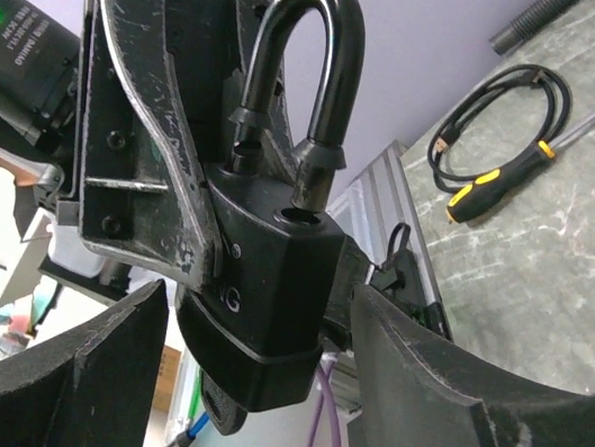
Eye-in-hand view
Operator: I'd like to know which is nearer the camera: the spot at pixel (x=63, y=218) or the spot at pixel (x=226, y=275).
Robot: the spot at pixel (x=226, y=275)
Operator: distance camera the spot at pixel (x=89, y=398)
In millimeters, please.
Robot: 84 mm
Operator: From the camera's point of view, which is nearer: the spot at pixel (x=178, y=277) or the spot at pixel (x=495, y=352)?
Robot: the spot at pixel (x=178, y=277)
Operator: Depth of the spot at pixel (x=301, y=259) from the viewer in millimeters?
Robot: 107 mm
Operator: What's the distance from my viewpoint to the spot at pixel (x=524, y=27) in millimeters?
Robot: 536 mm
Operator: How far are the spot at pixel (x=63, y=218) and the spot at pixel (x=301, y=259) from each other in millimeters?
Robot: 112 mm
